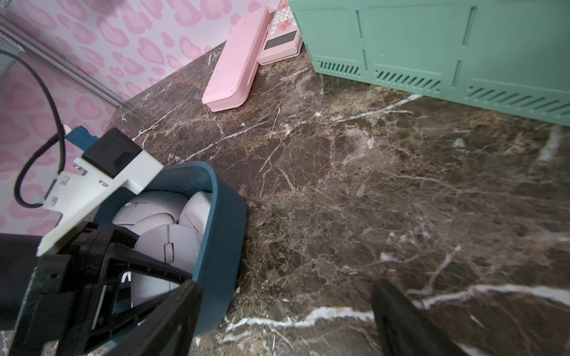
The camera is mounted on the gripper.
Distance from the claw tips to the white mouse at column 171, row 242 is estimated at 139 mm.
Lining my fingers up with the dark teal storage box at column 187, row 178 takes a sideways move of 121 mm left.
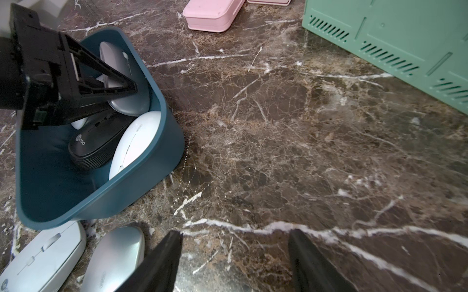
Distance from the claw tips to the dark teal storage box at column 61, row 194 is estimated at 206 mm.
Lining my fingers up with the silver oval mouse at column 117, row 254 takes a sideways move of 113 mm left.
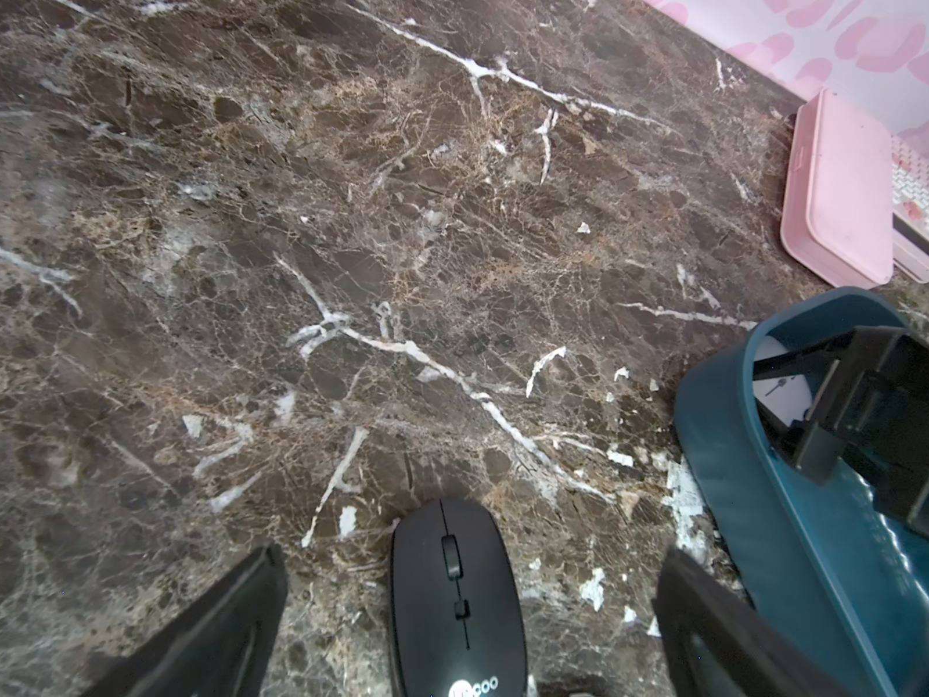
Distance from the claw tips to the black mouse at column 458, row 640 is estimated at 91 mm.
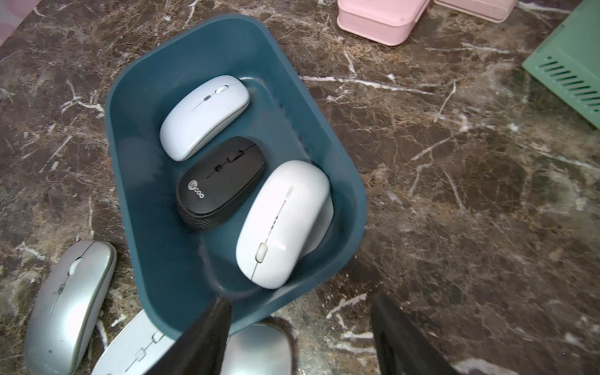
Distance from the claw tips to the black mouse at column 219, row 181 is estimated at 135 mm.
